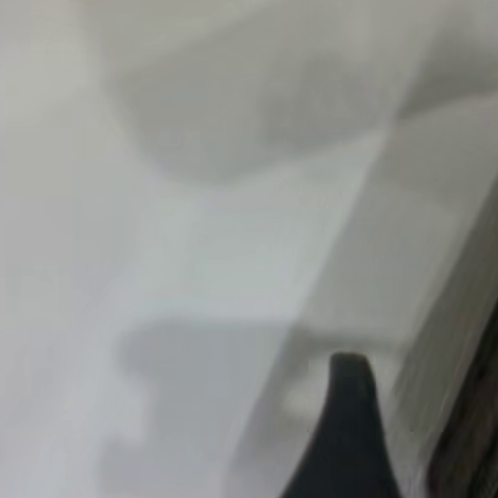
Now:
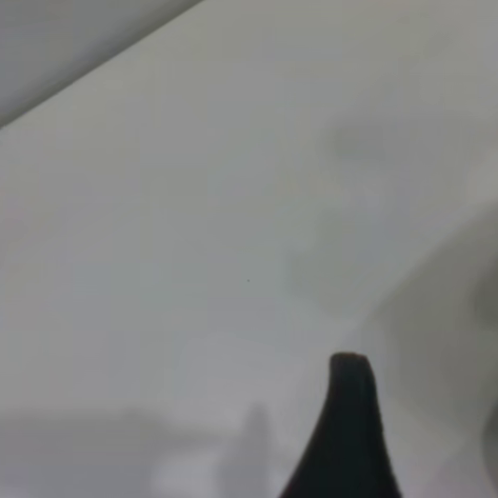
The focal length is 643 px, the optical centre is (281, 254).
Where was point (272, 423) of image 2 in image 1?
out of view
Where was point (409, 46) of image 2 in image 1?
[112, 75]
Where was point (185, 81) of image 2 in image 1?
out of view
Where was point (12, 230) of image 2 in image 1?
out of view
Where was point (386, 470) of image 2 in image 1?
on the gripper
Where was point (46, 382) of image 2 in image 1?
out of view
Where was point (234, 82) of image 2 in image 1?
out of view
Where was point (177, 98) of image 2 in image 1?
out of view
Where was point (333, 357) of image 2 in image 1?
on the gripper
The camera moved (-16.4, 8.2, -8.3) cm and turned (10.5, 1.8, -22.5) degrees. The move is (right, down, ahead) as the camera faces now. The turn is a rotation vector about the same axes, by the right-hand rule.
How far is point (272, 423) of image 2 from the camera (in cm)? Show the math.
Match in image 1: out of view, so can't triangulate
Depth: about 36.5 cm
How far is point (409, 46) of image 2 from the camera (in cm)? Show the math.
Match in image 1: (112, 75)
Lens distortion: small
With the camera's turn undone = (112, 75) rotated by (-10.5, -1.8, 22.5) degrees = (155, 141)
Shift in x = 155 - 409 = -254 px
Pixels from centre = 155 - 281 = -126 px
Depth = (focal length * move right - pixels from centre * move ahead) / shift = (643 * (-16.4) - (-126) * (-8.3)) / (-254) = (-10545.2 - 1045.8) / (-254) = -11591 / (-254) = 45.6 cm
